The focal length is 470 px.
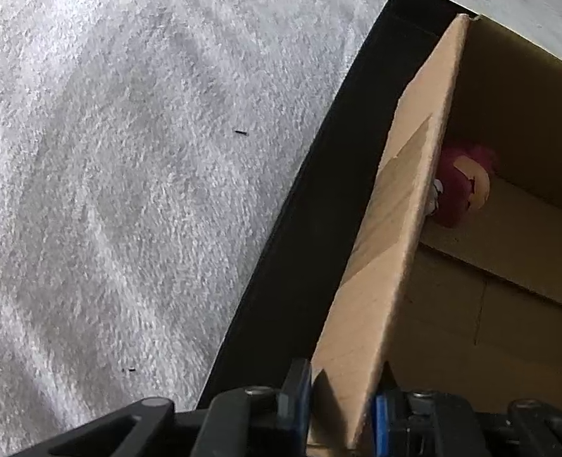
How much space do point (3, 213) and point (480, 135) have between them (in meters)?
0.23

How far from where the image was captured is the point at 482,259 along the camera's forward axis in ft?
0.63

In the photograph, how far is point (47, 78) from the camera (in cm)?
21.1

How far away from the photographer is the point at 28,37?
21.8 centimetres

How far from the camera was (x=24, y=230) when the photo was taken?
7.08 inches

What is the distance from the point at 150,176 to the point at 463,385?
165 mm

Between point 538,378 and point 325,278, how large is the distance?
0.11 m

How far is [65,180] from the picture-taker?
0.19 m

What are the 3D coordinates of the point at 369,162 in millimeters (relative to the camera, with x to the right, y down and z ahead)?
(43, -33, 220)

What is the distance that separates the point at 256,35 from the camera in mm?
241

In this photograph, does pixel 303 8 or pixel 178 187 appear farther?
pixel 303 8

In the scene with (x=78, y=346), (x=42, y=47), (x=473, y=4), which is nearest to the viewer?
(x=78, y=346)

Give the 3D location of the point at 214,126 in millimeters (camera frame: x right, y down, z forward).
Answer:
(-34, -50, 216)

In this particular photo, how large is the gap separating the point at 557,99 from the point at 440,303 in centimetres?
10.7

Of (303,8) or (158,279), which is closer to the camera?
(158,279)

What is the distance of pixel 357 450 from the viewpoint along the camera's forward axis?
98 mm

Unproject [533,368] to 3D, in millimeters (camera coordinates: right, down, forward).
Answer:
(113, 63, 173)

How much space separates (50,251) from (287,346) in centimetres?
11.0

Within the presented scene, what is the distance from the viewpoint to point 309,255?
0.20 m

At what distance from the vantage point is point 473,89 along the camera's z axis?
0.18m

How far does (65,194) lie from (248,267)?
91 mm

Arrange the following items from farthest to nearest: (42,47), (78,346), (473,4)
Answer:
1. (473,4)
2. (42,47)
3. (78,346)

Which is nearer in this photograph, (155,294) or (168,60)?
(155,294)
